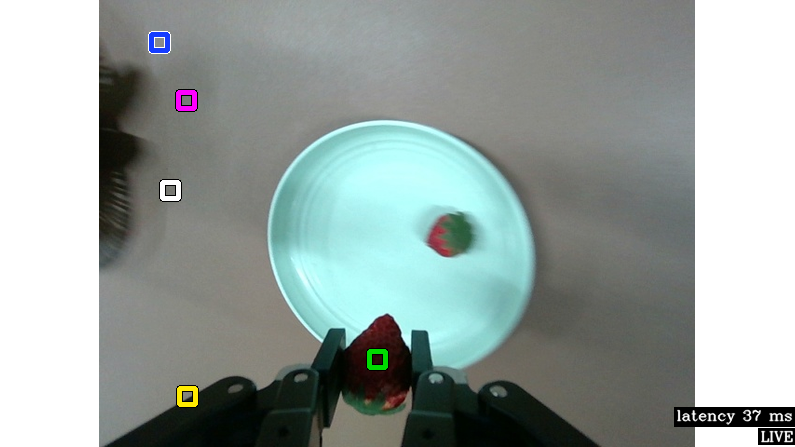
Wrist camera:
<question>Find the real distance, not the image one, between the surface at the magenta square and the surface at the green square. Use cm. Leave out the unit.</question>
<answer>27.8</answer>
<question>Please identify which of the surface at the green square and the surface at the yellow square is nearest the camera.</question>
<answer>surface at the green square</answer>
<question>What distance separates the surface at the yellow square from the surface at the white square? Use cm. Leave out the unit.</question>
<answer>24.7</answer>
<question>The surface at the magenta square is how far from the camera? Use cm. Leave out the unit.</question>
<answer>29.6</answer>
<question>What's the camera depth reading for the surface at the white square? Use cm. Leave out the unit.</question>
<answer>32.8</answer>
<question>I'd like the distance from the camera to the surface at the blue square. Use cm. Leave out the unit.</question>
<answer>28.6</answer>
